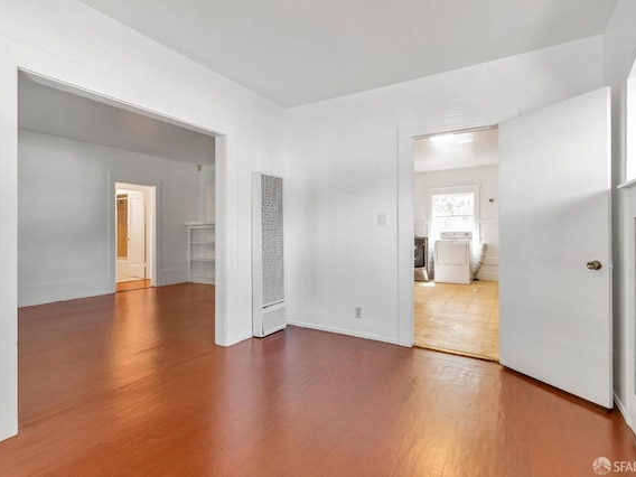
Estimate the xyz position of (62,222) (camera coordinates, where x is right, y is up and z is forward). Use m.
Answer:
(-4.17, 0.26, 5.52)

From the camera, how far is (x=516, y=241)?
2.75 metres

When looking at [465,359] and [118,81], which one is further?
[465,359]

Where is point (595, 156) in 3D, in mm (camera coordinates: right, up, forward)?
(1797, 535, 2286)

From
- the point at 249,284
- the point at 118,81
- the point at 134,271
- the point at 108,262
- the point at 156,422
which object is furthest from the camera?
the point at 134,271

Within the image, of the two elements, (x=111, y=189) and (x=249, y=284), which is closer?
(x=249, y=284)

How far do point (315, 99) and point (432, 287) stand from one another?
4841 millimetres

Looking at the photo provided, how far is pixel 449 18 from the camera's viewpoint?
2413 millimetres

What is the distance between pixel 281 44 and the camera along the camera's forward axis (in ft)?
8.95

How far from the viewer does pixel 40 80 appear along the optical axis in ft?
6.70

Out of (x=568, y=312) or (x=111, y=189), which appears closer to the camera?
(x=568, y=312)

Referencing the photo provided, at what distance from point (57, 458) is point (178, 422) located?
1.88 feet

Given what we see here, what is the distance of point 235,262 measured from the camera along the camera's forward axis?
344 cm

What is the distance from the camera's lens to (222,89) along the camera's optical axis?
3.29 metres

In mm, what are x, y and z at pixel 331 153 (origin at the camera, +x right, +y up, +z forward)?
(151, 943, 3852)

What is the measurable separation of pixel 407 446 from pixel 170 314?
383 centimetres

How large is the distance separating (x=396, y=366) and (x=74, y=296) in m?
5.46

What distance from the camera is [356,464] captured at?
1659mm

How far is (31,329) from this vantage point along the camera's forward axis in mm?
3844

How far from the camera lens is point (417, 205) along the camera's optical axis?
29.3 ft

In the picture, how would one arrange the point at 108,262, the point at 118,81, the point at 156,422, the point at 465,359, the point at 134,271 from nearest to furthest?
the point at 156,422 → the point at 118,81 → the point at 465,359 → the point at 108,262 → the point at 134,271

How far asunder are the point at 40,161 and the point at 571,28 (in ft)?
22.0

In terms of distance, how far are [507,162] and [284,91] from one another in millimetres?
2269
